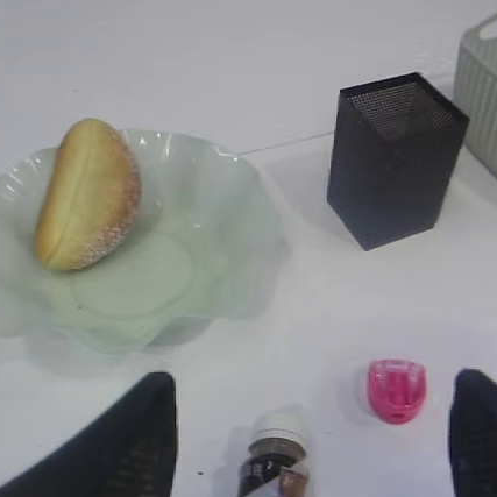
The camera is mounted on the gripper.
how far should the hand go to the side and up or down to be in front of the white cap at (275, 425)
A rough figure will do. Answer in a sentence. Answer: To face the white cap at (275, 425) head-on, the hand should translate 2 centimeters to the left and 13 centimeters down.
Is the bread at (91, 203) left or right of the gripper, and by how much? A rough figure will do. Answer in a sentence. Answer: Seen from the wrist camera, the bread at (91, 203) is offset from the fingertips by 15 centimeters to the left.
How much further along its pointing direction must the tool tip go to reach the level of the bread at (91, 203)? A rough figure will do. Answer in a sentence. Answer: Ignoring sideways offset, the bread at (91, 203) is ahead of the fingertips along the approach axis by 29 centimeters.
Tool tip moves 20 centimeters along its heading. Still short of the pen holder at (376, 151) afterwards? Answer: Yes
Figure out the distance from the fingertips to the pink sharpener at (397, 383). A rough figure will do. Answer in a sentence. Answer: The pink sharpener at (397, 383) is located 26 centimeters from the end effector's fingertips.
